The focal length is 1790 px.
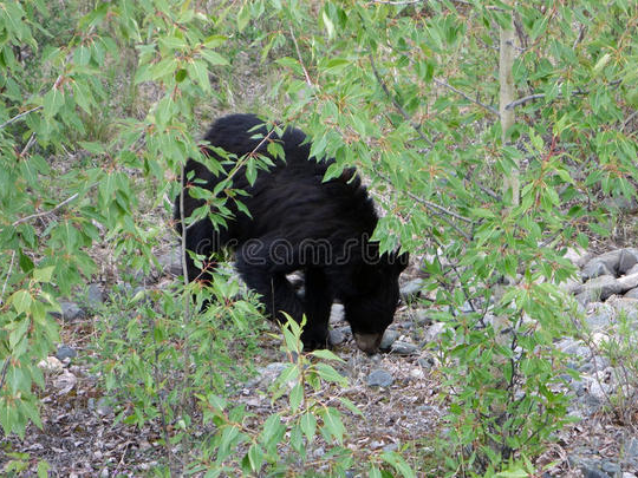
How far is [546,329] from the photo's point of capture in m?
5.41

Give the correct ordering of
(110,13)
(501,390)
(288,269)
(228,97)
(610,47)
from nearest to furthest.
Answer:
(110,13) → (610,47) → (501,390) → (288,269) → (228,97)

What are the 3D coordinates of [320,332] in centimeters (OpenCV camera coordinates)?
(1, 57, 1098)

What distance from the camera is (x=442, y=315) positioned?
621cm

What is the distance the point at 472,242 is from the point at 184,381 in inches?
55.3

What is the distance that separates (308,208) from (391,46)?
4.78m

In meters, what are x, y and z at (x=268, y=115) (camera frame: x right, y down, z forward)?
(-0.18, -0.45, 6.49)

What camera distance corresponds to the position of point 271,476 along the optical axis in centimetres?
553

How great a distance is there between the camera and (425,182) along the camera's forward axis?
5806mm

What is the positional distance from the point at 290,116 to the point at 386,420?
3.87m

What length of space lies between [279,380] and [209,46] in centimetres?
91

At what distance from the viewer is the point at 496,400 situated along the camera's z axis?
688 centimetres

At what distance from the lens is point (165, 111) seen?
4.48 meters

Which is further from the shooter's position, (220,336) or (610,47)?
(220,336)

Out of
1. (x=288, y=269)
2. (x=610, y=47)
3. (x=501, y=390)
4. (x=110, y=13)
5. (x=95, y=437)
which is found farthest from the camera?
(x=288, y=269)

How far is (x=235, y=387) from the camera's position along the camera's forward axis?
766cm

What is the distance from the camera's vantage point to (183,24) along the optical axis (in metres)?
4.68

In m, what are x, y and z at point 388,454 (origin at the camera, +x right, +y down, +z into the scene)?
(0.20, 0.61, 5.05)

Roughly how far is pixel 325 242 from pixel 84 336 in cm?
160

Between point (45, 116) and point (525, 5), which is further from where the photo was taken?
point (525, 5)

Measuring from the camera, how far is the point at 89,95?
4.72 m

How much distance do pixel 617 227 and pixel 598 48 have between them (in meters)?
7.25
